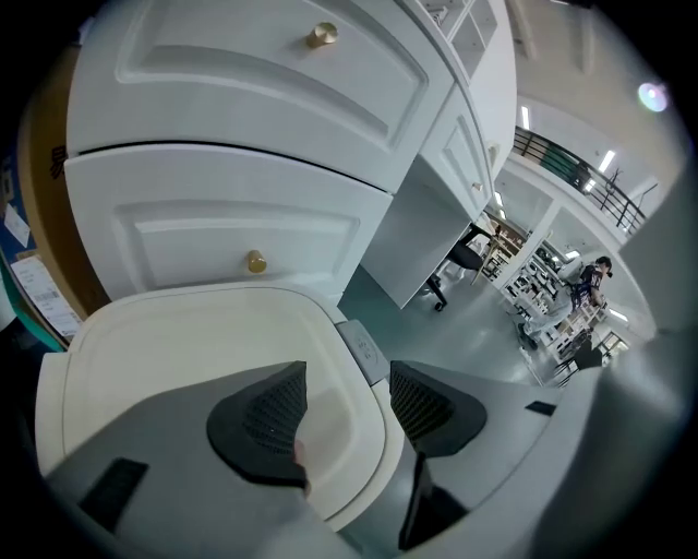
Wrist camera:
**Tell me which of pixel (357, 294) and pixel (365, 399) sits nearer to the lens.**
pixel (365, 399)

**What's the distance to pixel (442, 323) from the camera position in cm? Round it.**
105

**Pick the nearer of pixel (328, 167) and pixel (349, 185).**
pixel (328, 167)

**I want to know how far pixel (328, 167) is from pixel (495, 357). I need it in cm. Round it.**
173

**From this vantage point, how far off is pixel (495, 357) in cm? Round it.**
105

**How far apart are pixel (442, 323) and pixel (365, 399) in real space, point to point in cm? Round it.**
116

